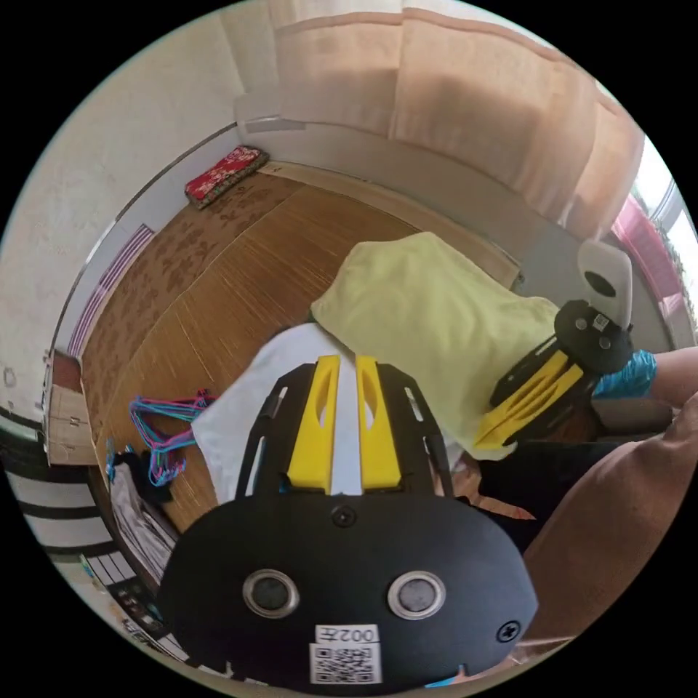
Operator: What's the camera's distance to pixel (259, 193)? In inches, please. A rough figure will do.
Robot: Roughly 35 inches.
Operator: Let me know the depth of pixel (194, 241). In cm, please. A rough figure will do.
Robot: Somewhere near 84 centimeters.
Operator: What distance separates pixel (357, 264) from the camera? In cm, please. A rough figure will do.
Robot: 28 centimeters, roughly.
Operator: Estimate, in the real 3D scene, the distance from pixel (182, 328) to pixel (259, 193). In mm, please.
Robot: Around 857 millimeters, point to point.
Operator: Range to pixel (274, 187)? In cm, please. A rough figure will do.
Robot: Depth: 89 centimeters.
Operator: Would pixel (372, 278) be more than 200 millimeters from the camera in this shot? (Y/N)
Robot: Y
